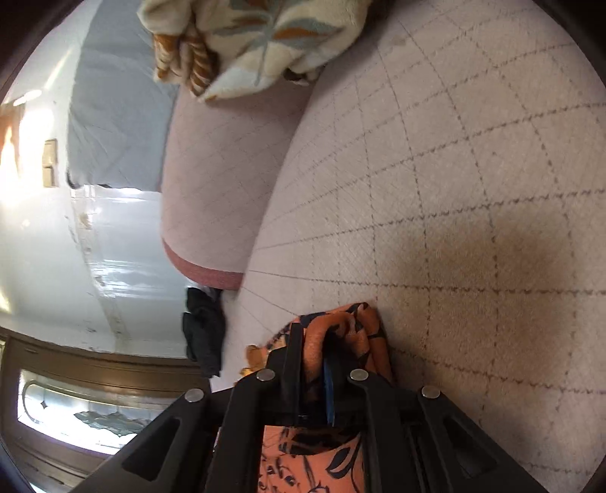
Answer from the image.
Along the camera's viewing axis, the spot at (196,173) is 12.8 inches out.
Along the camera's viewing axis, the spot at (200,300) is 20.6 inches out.
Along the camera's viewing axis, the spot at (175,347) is 43.6 inches out.
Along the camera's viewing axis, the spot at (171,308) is 37.3 inches out.
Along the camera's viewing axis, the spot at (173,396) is 36.6 inches out.
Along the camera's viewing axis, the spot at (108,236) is 23.2 inches out.
